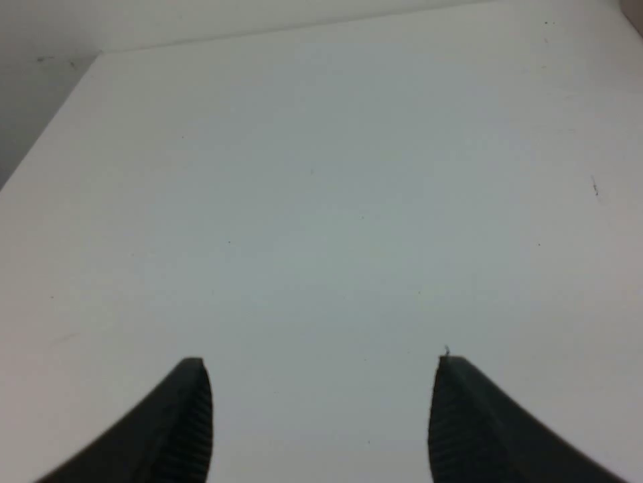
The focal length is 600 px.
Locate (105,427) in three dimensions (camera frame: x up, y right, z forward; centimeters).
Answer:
(-8.8, -10.2, 28.4)

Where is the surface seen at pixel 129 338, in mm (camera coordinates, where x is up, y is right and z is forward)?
(-53, -104, 326)

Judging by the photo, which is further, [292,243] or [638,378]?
[292,243]

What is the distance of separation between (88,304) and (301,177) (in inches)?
6.28

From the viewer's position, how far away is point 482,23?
1.771 ft

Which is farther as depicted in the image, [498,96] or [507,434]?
[498,96]

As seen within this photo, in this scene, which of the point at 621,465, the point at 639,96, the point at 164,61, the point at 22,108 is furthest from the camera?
the point at 22,108

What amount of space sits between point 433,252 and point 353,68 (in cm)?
24.0

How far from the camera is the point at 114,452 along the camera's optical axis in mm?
80

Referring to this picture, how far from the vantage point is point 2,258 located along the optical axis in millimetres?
396

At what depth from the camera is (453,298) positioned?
313 millimetres

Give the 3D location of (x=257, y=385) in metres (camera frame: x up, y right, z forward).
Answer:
(-0.069, -0.031, 0.290)

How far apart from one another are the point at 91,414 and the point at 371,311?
0.147 metres

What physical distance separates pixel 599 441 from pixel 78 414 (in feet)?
0.771

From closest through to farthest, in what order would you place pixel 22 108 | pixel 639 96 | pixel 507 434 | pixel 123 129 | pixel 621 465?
pixel 507 434 < pixel 621 465 < pixel 639 96 < pixel 123 129 < pixel 22 108

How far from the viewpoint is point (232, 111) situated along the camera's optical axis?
498 mm

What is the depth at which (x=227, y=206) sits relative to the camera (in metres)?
0.402

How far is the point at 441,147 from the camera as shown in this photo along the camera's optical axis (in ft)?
1.357

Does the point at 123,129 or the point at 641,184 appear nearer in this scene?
the point at 641,184

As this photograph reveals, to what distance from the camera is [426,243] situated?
346mm

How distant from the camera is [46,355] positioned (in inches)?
12.80

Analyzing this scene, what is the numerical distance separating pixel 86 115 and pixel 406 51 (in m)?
0.286

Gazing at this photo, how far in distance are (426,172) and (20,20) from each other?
1.537ft
